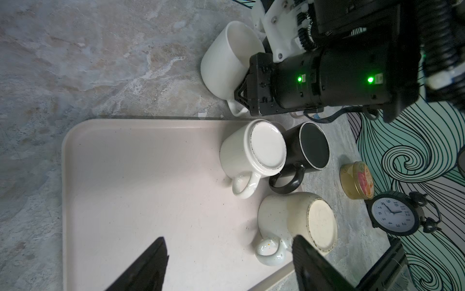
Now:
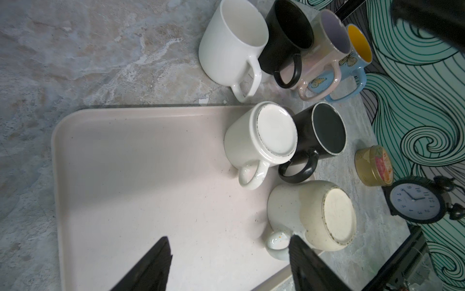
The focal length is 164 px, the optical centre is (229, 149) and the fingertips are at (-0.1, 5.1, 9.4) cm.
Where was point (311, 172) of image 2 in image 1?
[298, 184]
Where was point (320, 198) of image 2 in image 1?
[305, 208]
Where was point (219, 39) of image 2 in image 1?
[221, 58]
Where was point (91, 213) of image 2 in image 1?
[94, 215]
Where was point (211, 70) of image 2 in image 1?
[211, 86]
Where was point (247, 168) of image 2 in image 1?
[240, 178]
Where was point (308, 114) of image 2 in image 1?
[296, 131]
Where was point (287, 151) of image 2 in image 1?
[277, 164]
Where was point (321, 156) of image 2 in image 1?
[308, 170]
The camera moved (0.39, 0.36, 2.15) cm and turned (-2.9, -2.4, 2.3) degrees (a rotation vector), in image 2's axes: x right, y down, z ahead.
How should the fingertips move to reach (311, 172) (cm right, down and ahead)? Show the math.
In image 1: (298, 184)
Lens distortion: small
Corrected for the turn = (298, 184) rotated by (2.9, 2.4, -2.3) degrees = (307, 173)
Shift in x = 307 - 311 = -4 px, too small to triangulate
Depth: about 23.1 cm
Right of the camera: about 11.6 cm
Down from the camera: about 3.0 cm
From the fingertips = (right, down, depth) - fingertips = (11.6, 3.0, 23.1) - (-0.1, 5.1, 9.4) = (11.7, -2.1, 13.7) cm
Would closing now pinch that exact spot? no
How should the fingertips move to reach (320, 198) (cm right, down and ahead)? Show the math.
In image 1: (305, 208)
Lens distortion: small
Corrected for the turn = (305, 208) rotated by (2.9, 2.4, -2.3) degrees = (314, 197)
Shift in x = 314 - 320 = -6 px, too small to triangulate
Depth: about 20.7 cm
Right of the camera: about 11.6 cm
Down from the camera: about 5.8 cm
From the fingertips = (right, down, depth) - fingertips = (11.6, 5.8, 20.7) - (-0.1, 5.1, 9.4) = (11.7, 0.7, 11.3) cm
Would closing now pinch that exact spot? no
